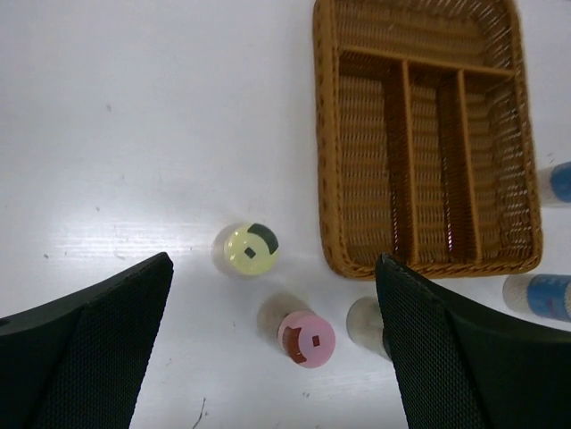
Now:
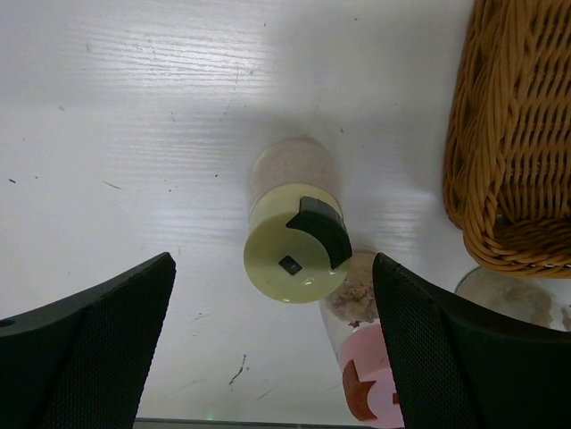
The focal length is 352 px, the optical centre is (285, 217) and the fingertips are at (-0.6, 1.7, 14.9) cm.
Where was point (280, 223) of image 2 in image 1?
[244, 230]
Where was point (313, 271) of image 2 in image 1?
[261, 255]
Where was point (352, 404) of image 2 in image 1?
[290, 351]
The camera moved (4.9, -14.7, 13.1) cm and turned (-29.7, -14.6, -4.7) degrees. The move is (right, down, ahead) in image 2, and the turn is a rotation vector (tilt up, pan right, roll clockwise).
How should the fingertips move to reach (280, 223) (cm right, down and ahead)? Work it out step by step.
Same point in image 1: (244, 230)
Lens distortion: small
With the camera's turn undone = (244, 230) rotated by (29.7, 14.6, 4.7) degrees = (344, 32)
Parallax in y = 32 - 223 = -191 px
Pixels from centre = 32 - 217 = -185 px
Depth = (focal length × move down - pixels from centre × move ahead) / parallax = (352 × (-14.7) - (-185) × 13.1) / (-191) = (-5174.4 - (-2423.5)) / (-191) = -2750.9 / (-191) = 14.4 cm
Right of the camera = (x - centre x) × depth / focal length = (280 - 285) × 14.4 / 352 = -0.2 cm
Down from the camera = (y - centre y) × depth / focal length = (223 - 217) × 14.4 / 352 = 0.2 cm
From the fingertips = (right, down, depth) - fingertips = (-0.2, 0.2, 14.4) - (-0.6, 1.7, 14.9) = (0.4, -1.5, -0.5) cm
If I closed now, would that point be between the fingertips? maybe
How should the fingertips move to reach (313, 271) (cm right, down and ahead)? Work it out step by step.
Same point in image 1: (261, 255)
Lens distortion: small
With the camera's turn undone = (261, 255) rotated by (29.7, 14.6, 4.7) degrees = (360, 63)
Parallax in y = 63 - 271 = -208 px
Pixels from centre = 63 - 217 = -154 px
Depth = (focal length × move down - pixels from centre × move ahead) / parallax = (352 × (-14.7) - (-154) × 13.1) / (-208) = (-5174.4 - (-2017.4)) / (-208) = -3157 / (-208) = 15.2 cm
Right of the camera = (x - centre x) × depth / focal length = (313 - 285) × 15.2 / 352 = 1.2 cm
Down from the camera = (y - centre y) × depth / focal length = (271 - 217) × 15.2 / 352 = 2.3 cm
From the fingertips = (right, down, depth) - fingertips = (1.2, 2.3, 15.2) - (-0.6, 1.7, 14.9) = (1.8, 0.6, 0.3) cm
If I closed now, would that point be between the fingertips? yes
